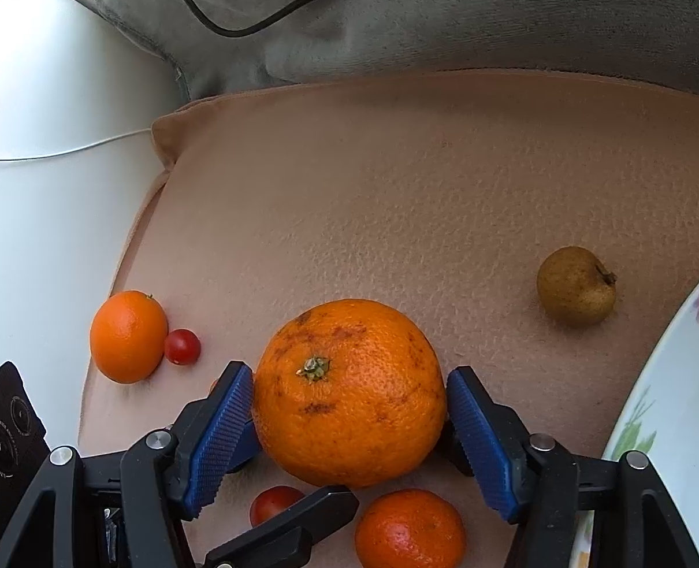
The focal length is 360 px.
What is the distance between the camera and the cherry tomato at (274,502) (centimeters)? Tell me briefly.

It's about 13.4cm away.

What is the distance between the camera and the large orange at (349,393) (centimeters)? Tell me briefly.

It's about 10.1cm away.

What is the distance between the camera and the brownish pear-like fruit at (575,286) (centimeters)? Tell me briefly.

It's about 9.7cm away.

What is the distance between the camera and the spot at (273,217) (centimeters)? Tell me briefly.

It's about 21.9cm away.

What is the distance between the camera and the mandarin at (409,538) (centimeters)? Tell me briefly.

It's about 9.3cm away.

